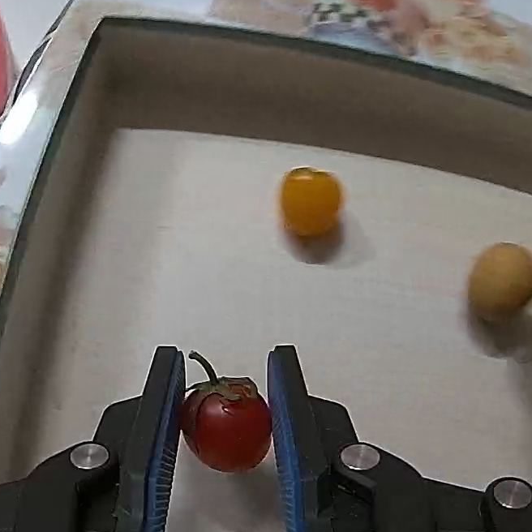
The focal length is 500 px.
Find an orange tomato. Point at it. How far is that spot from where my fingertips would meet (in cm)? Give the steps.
Where the fingertips would meet: pixel (225, 361), depth ≈ 13.1 cm
Orange tomato: pixel (309, 192), depth ≈ 15.5 cm
Ahead = object depth − fingertip depth = 15.5 − 13.1 = 2.4 cm
Right of the fingertips ≈ 2.6 cm
Down from the fingertips ≈ -4.7 cm
Total distance = √(ahead² + right² + down²) = √(2.4² + 2.6² + (-4.7)²) = 5.9 cm
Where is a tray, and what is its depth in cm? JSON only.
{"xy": [151, 236], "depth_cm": 16.6}
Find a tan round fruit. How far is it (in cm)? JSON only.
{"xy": [503, 276], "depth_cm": 14.3}
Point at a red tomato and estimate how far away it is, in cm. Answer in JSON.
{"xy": [223, 412], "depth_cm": 10.9}
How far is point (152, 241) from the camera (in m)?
0.166
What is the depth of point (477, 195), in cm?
17.8
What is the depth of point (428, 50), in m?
0.205
